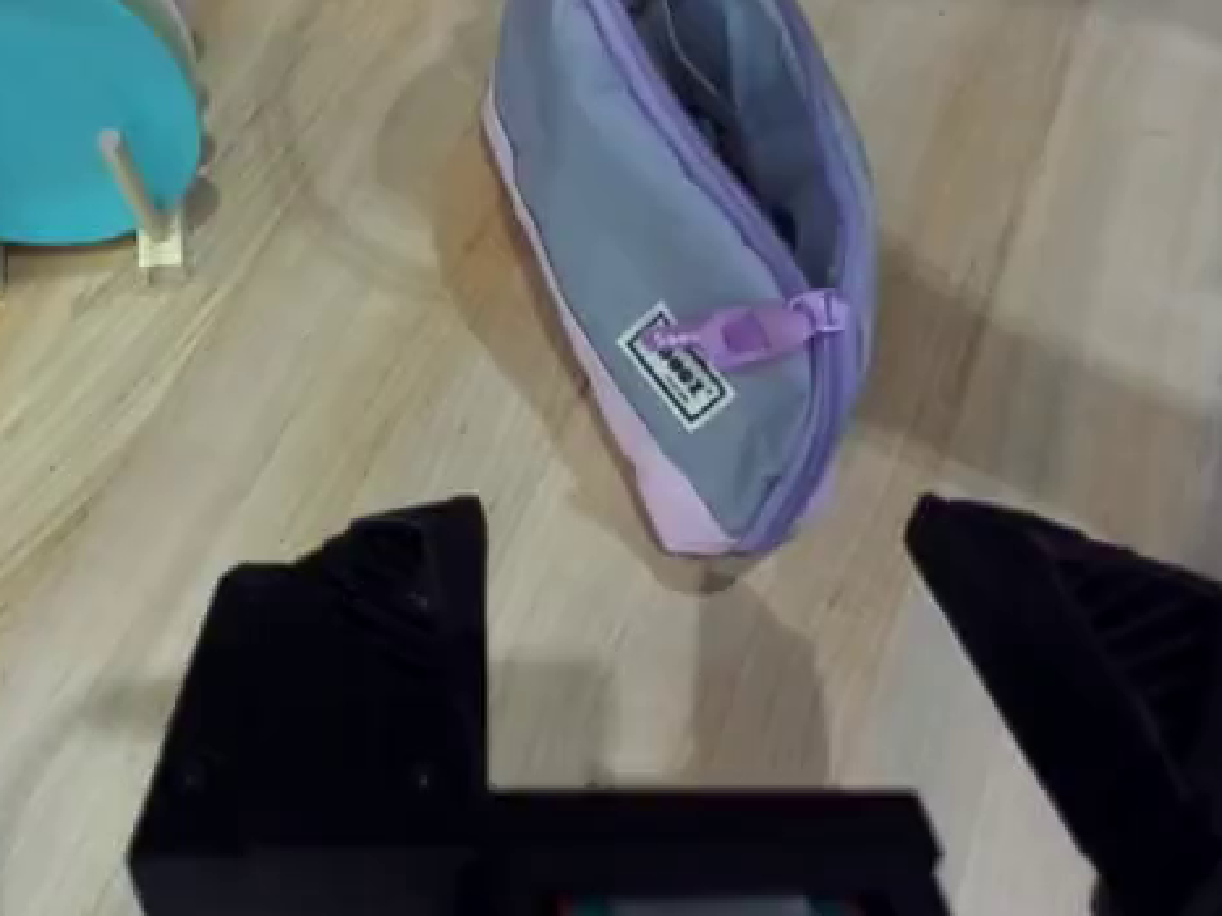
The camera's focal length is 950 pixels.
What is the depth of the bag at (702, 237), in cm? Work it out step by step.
True span: about 10.5 cm
Endpoints: (556, 299), (864, 169)
Span in the image = sqrt((864 - 556)^2 + (299 - 169)^2) = 334 px
Depth = focal length * true span / span in the image = 950 * 10.5 / 334 = 29.9 cm
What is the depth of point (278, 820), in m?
0.102
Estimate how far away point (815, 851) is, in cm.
9.2
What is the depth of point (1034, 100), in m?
0.427
